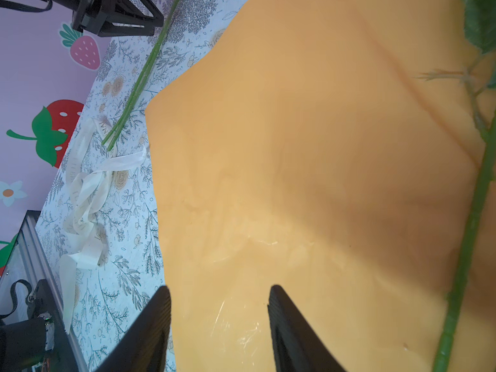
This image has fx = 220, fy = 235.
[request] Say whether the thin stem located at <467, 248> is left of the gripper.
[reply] No.
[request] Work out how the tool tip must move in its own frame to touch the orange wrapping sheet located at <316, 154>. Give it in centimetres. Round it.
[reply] Right: 9 cm; up: 2 cm; forward: 11 cm.
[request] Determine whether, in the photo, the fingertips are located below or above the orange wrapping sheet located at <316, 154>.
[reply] Below.
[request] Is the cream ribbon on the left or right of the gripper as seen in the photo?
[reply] Left.
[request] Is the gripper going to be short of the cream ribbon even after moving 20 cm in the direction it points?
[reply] Yes.
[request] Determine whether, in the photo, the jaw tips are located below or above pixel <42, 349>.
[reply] Above.
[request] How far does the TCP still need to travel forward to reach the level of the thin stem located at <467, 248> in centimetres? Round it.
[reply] Approx. 3 cm.
